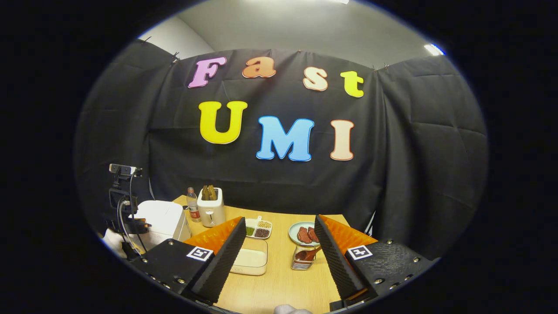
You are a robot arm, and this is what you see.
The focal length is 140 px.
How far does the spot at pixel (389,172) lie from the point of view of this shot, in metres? 0.731 metres from the camera.
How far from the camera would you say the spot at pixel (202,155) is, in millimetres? About 816 millimetres.
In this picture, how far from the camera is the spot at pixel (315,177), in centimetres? Somewhere near 87.2 centimetres.
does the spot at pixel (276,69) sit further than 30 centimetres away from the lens Yes
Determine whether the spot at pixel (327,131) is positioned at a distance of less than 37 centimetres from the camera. No
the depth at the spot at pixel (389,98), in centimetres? The spot at pixel (389,98) sits about 75.4 centimetres away.
